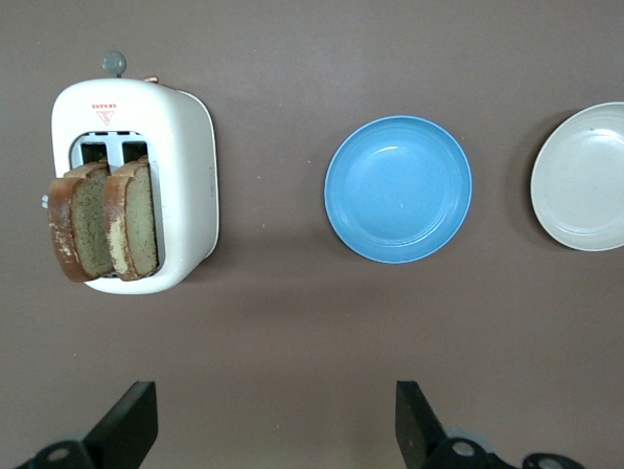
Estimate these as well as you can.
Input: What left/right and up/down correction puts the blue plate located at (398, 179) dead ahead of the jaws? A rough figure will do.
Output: That's 14 cm to the right and 10 cm up.
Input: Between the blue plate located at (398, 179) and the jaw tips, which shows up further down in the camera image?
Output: In the camera image, the jaw tips appear further down.
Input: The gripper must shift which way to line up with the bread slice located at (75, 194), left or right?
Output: Pretty sure it's left.
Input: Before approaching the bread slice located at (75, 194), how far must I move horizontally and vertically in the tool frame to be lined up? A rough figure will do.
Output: In the gripper's frame, pointing the fingers straight at the bread slice located at (75, 194) calls for a shift of 19 cm to the left and 8 cm up.
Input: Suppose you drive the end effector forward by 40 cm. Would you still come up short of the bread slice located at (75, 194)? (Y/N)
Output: N.
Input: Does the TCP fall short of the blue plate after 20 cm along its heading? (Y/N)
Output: Y.
